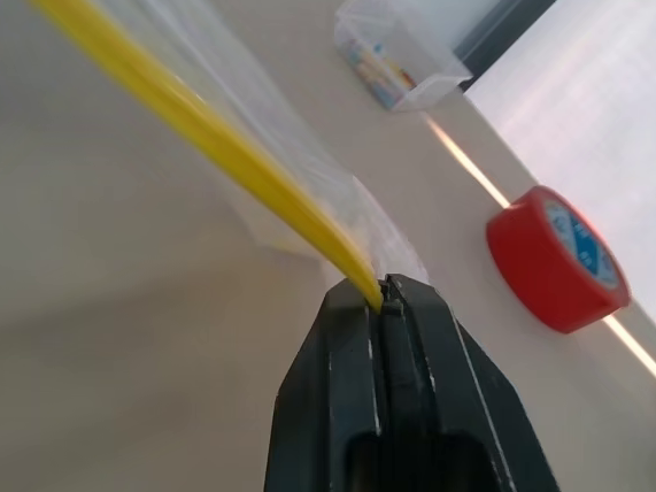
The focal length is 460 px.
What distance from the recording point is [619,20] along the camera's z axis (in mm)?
618

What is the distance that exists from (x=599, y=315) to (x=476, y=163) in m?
0.179

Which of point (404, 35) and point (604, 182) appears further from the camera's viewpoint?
point (604, 182)

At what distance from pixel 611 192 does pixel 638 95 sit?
13.7 centimetres

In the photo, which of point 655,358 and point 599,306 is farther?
point 655,358

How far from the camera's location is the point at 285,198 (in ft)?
0.212

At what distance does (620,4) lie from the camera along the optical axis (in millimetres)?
615

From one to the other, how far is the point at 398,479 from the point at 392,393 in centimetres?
1.1

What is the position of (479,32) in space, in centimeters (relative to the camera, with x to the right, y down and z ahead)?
(24.5, -34.4, 72.2)

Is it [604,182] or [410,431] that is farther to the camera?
[604,182]

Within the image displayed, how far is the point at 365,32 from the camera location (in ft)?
1.323

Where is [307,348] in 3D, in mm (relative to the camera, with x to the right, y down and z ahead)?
(-3, 16, 69)

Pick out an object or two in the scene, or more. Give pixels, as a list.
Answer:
- crinkly film (197, 58)

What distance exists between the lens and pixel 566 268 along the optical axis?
12.61 inches

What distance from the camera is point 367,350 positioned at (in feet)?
0.219

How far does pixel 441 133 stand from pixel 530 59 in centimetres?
39.4

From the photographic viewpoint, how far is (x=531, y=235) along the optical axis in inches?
13.29

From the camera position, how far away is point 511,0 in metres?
0.685
